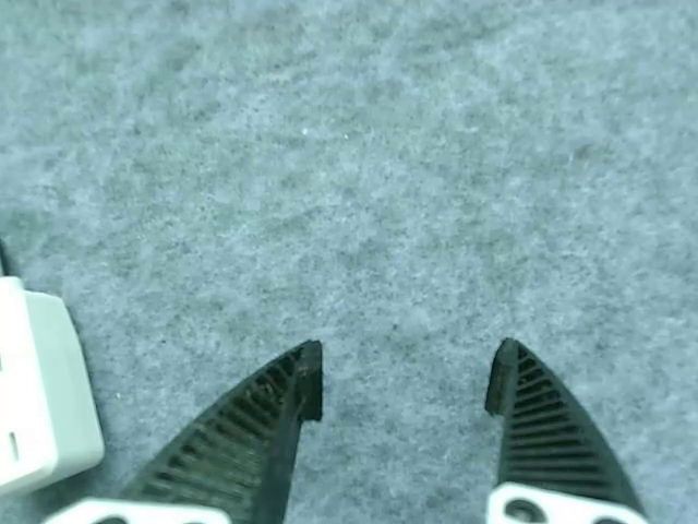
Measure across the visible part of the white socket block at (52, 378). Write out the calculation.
Actual size ≈ 4.9 cm
Opposite edges: (52, 296), (52, 483)
Size in the image = 483 - 296 = 187 px
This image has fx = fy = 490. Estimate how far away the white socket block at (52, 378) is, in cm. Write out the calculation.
Depth = focal length × actual size / size in the image = 490 × 4.9 / 187 = 12.8 cm
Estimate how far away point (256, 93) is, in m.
0.147
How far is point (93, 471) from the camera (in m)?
0.136
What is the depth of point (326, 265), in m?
0.138
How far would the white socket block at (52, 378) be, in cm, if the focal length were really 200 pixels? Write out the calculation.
Depth = focal length × actual size / size in the image = 200 × 4.9 / 187 = 5.2 cm
